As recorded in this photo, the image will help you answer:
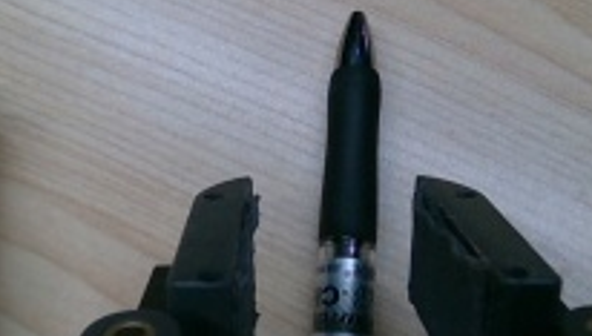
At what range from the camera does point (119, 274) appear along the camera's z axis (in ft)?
0.425

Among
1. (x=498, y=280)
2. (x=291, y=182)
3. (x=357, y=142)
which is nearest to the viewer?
(x=498, y=280)

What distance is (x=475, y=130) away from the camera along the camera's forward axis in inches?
5.49

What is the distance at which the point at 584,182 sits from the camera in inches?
5.30

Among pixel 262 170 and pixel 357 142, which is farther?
pixel 262 170

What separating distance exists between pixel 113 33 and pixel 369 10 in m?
0.062

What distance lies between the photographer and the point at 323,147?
13.9 cm

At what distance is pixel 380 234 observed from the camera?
0.403 ft

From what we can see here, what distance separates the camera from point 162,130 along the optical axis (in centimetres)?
14.1

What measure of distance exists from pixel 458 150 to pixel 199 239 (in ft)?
0.252

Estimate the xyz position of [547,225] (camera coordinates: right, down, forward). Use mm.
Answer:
(52, 12, 131)

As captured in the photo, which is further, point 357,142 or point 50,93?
point 50,93

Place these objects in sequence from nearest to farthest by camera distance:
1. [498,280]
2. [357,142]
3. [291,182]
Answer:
[498,280] → [357,142] → [291,182]

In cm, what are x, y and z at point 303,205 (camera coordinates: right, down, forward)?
(0.1, 0.8, 13.4)

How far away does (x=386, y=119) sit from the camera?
0.462 feet

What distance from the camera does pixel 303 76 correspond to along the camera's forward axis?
0.145 meters

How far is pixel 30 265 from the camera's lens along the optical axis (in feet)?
0.428

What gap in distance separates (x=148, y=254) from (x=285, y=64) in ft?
0.175

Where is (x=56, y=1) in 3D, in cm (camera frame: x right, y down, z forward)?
(-6.0, -4.1, 15.4)

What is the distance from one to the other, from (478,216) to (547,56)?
0.077 metres

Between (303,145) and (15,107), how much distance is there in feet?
0.221

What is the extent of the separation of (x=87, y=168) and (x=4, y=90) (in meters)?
0.030

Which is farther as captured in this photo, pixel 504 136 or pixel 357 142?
pixel 504 136
